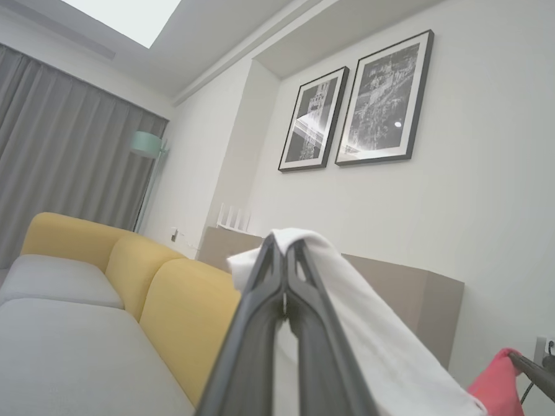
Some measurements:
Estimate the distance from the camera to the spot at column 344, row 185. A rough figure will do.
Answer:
Around 1.5 m
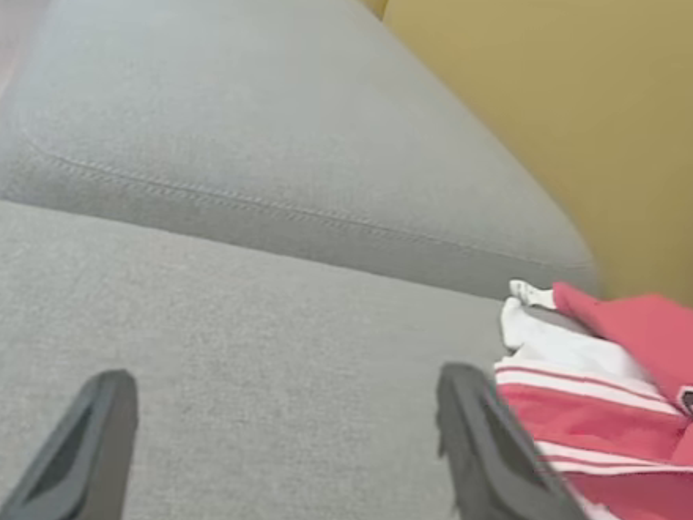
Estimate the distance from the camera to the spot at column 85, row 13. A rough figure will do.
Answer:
Around 0.8 m
